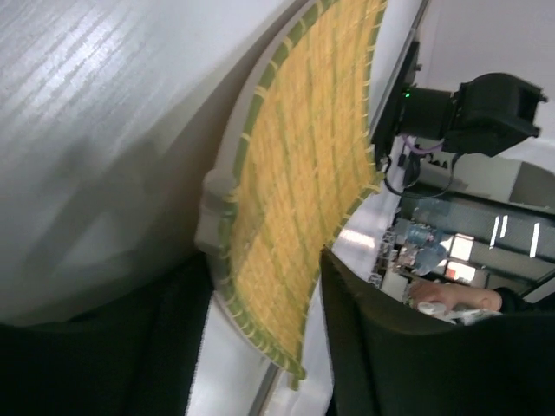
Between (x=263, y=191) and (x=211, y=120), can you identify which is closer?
(x=211, y=120)

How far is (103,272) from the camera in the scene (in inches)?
3.92

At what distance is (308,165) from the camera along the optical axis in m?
0.208

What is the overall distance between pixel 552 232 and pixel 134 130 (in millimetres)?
4935

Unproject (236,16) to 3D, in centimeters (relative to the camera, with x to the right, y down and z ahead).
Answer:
(-1.5, -7.0, 12.1)

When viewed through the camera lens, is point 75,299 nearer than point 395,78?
Yes

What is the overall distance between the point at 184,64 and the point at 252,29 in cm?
4.2

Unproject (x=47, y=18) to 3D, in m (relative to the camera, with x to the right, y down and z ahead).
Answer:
(-0.047, -0.039, 0.068)

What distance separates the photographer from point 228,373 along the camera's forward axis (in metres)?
0.208

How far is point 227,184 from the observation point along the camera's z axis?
10.4 centimetres

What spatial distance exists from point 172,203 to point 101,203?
2.8 centimetres

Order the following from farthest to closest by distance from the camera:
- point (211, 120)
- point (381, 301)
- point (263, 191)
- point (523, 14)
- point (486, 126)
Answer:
point (523, 14) → point (486, 126) → point (263, 191) → point (211, 120) → point (381, 301)

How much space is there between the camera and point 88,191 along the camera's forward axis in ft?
0.287

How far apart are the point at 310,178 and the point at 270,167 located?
61 mm

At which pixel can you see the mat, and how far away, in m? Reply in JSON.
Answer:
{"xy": [303, 165], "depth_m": 0.202}

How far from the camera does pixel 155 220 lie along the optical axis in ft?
0.372

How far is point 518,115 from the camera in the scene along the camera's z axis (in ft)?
1.209

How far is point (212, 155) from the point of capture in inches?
5.19
